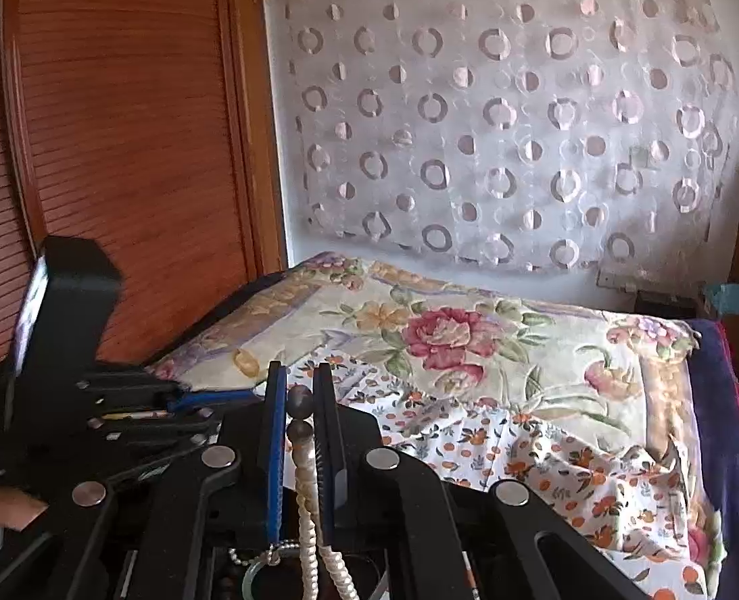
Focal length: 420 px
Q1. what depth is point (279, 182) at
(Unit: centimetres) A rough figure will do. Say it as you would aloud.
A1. Two hundred thirty centimetres.

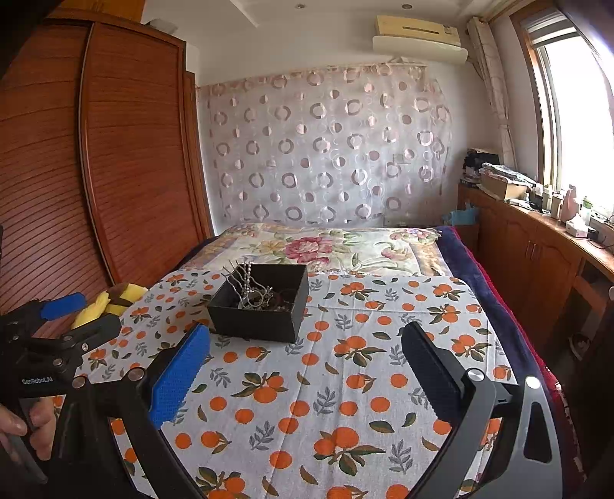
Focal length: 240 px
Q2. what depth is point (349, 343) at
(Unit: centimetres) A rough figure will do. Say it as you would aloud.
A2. Thirty centimetres.

